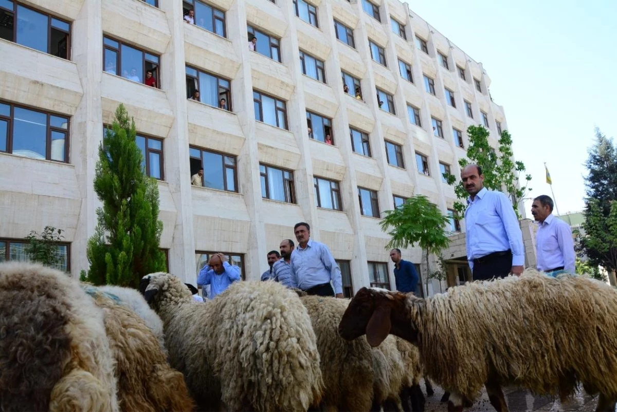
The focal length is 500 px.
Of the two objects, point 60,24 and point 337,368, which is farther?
point 60,24

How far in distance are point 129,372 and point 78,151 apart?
12.8m

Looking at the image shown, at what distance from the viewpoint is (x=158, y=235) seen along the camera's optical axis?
1328 centimetres

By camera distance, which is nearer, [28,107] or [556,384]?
[556,384]

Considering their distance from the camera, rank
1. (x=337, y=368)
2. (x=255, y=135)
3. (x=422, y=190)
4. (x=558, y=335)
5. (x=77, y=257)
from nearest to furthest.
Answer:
(x=558, y=335)
(x=337, y=368)
(x=77, y=257)
(x=255, y=135)
(x=422, y=190)

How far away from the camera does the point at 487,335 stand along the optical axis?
14.5ft

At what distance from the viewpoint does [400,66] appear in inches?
1307

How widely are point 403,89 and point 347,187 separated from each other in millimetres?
10544

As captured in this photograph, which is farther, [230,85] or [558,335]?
[230,85]

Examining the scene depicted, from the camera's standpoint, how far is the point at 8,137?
45.3ft

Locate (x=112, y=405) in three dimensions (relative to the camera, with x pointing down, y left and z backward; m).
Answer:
(1.23, 1.21, -3.06)

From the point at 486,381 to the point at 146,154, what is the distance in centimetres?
1480

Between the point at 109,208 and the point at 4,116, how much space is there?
14.8 feet

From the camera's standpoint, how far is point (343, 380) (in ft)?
18.0

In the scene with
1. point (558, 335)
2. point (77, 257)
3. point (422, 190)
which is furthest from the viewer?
point (422, 190)

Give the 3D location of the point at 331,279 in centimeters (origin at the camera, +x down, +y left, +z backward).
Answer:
(114, -36, -771)

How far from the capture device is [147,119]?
55.3ft

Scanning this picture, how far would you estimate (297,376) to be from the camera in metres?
4.32

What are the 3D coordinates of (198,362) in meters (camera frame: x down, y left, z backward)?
(1.56, 1.10, -4.96)

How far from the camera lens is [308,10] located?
26.5m

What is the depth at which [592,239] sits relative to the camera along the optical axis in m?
33.0

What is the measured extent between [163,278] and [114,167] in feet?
24.2

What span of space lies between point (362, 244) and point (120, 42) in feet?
44.6
